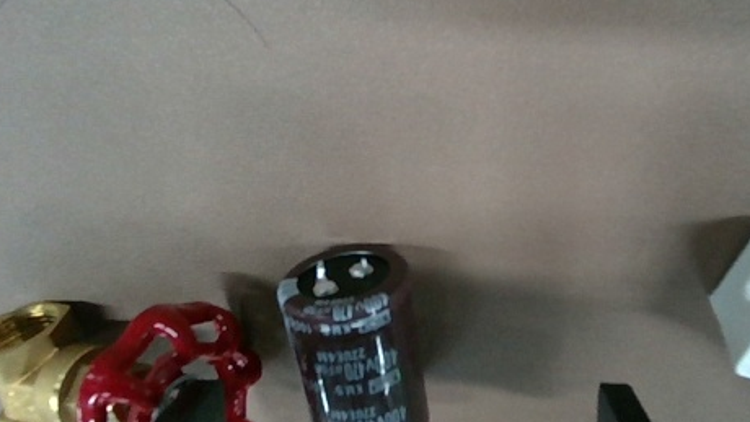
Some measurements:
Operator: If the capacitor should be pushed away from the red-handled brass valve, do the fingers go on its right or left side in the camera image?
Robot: Left.
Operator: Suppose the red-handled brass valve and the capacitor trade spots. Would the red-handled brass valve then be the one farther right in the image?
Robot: Yes.
